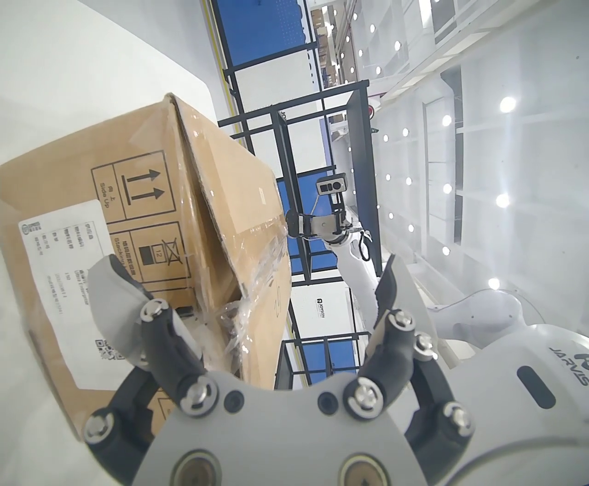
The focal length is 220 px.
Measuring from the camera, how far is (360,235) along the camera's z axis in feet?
1.699

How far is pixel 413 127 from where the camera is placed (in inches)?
178.85

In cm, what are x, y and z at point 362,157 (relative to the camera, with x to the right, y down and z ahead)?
(33.2, -36.8, 89.4)

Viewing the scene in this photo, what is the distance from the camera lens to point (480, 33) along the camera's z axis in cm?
279.6

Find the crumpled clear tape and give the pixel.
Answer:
[239,313]

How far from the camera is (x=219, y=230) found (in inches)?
5.12

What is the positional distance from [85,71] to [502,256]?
567.6 centimetres

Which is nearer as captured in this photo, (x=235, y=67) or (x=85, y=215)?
(x=85, y=215)

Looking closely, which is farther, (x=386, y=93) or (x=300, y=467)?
(x=386, y=93)

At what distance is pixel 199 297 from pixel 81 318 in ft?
0.301

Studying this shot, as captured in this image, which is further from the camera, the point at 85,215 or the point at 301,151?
the point at 301,151

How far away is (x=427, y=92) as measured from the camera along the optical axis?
4.128 meters

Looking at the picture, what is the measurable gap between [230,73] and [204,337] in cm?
324.0

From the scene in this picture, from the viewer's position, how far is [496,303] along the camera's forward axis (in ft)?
1.521

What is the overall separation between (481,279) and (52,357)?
229.92 inches

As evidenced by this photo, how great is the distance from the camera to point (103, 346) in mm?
144

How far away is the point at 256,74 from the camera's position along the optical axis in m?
2.528

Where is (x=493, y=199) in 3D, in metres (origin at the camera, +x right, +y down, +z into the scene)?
(3.754, -0.840, 3.695)
